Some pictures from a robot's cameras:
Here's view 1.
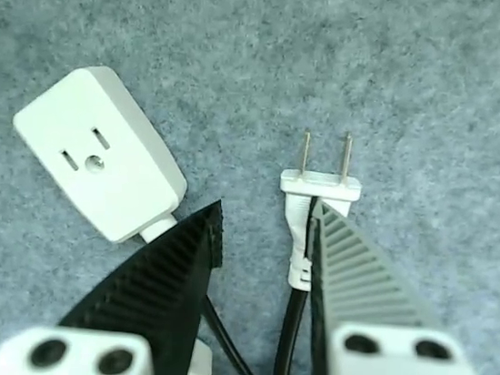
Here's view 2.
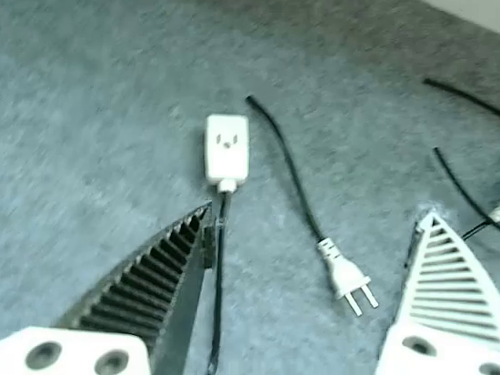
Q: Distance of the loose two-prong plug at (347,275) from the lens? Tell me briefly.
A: Estimated at 0.269 meters.
